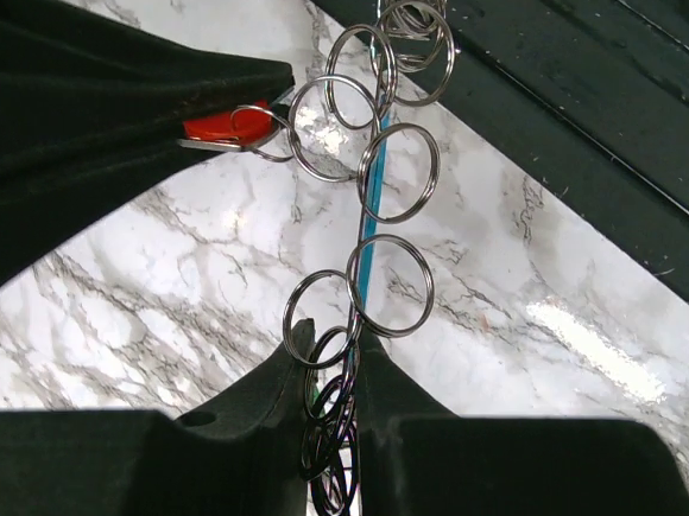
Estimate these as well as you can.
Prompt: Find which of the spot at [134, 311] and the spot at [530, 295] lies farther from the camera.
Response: spot at [134, 311]

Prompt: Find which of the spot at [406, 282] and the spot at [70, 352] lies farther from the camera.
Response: spot at [70, 352]

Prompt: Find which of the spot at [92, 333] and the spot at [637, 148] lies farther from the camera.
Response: spot at [92, 333]

